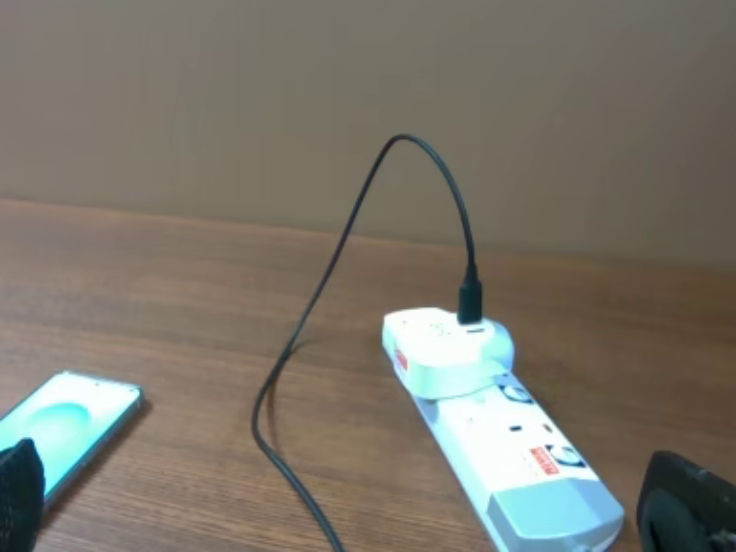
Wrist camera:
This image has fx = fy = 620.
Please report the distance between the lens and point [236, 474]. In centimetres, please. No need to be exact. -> 34
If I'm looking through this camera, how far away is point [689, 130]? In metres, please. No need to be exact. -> 0.55
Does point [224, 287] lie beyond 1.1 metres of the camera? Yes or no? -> No
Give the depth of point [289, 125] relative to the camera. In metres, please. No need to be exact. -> 0.61
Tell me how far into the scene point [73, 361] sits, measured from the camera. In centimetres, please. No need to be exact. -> 43
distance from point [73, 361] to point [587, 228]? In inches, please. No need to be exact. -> 18
